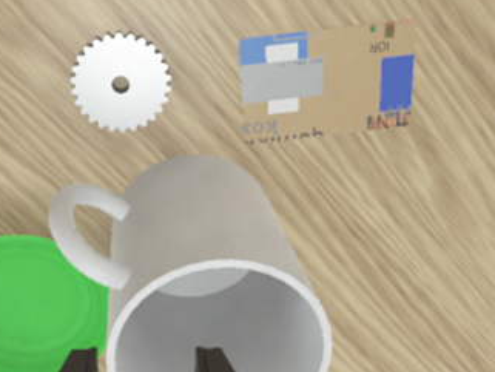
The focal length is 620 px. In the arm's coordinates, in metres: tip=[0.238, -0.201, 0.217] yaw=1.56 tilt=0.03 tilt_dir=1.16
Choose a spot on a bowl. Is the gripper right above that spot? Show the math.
Bowl: pixel (17, 311)
Spot straight below the gripper: (136, 153)
Error right in the image ≈ -0.067 m
Error up in the image ≈ -0.092 m
Image right, in the arm's axes = (cos(yaw), sin(yaw)) = (cos(1.56), sin(1.56)) = (0.011, 1.000)
Image up, in the arm's axes = (-sin(yaw), cos(yaw)) = (-1.000, 0.011)
Move = error right × image right + error up × image up = -0.067 × (0.011, 1.000) + (-0.092) × (-1.000, 0.011) = (0.091, -0.068) m
Target = tip + move = (0.238, -0.201) + (0.091, -0.068) = (0.329, -0.269) m
Distance to move = √(0.091² + (-0.068)²) = 0.114 m
Lined up (within 0.02 m)? 0.114 ≥ 0.02, so no
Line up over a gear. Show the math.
Gear: pixel (130, 65)
Spot straight below the gripper: (136, 153)
Error right in the image ≈ -0.003 m
Error up in the image ≈ 0.048 m
Image right, in the arm's axes = (cos(yaw), sin(yaw)) = (cos(1.56), sin(1.56)) = (0.011, 1.000)
Image up, in the arm's axes = (-sin(yaw), cos(yaw)) = (-1.000, 0.011)
Move = error right × image right + error up × image up = -0.003 × (0.011, 1.000) + 0.048 × (-1.000, 0.011) = (-0.048, -0.002) m
Target = tip + move = (0.238, -0.201) + (-0.048, -0.002) = (0.190, -0.203) m
Distance to move = √((-0.048)² + (-0.002)²) = 0.048 m
Lined up already (within 0.02 m)? 0.048 ≥ 0.02, so no
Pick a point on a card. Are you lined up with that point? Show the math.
Card: pixel (327, 81)
Spot straight below the gripper: (136, 153)
Error right in the image ≈ 0.096 m
Error up in the image ≈ 0.037 m
Image right, in the arm's axes = (cos(yaw), sin(yaw)) = (cos(1.56), sin(1.56)) = (0.011, 1.000)
Image up, in the arm's axes = (-sin(yaw), cos(yaw)) = (-1.000, 0.011)
Move = error right × image right + error up × image up = 0.096 × (0.011, 1.000) + 0.037 × (-1.000, 0.011) = (-0.036, 0.096) m
Target = tip + move = (0.238, -0.201) + (-0.036, 0.096) = (0.202, -0.105) m
Distance to move = √((-0.036)² + 0.096²) = 0.103 m
Lined up (within 0.02 m)? 0.103 ≥ 0.02, so no
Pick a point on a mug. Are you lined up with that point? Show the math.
Mug: pixel (198, 307)
Spot straight below the gripper: (136, 153)
Error right in the image ≈ 0.033 m
Error up in the image ≈ -0.085 m
Image right, in the arm's axes = (cos(yaw), sin(yaw)) = (cos(1.56), sin(1.56)) = (0.011, 1.000)
Image up, in the arm's axes = (-sin(yaw), cos(yaw)) = (-1.000, 0.011)
Move = error right × image right + error up × image up = 0.033 × (0.011, 1.000) + (-0.085) × (-1.000, 0.011) = (0.085, 0.032) m
Target = tip + move = (0.238, -0.201) + (0.085, 0.032) = (0.323, -0.169) m
Distance to move = √(0.085² + 0.032²) = 0.091 m
Lined up (within 0.02 m)? 0.091 ≥ 0.02, so no
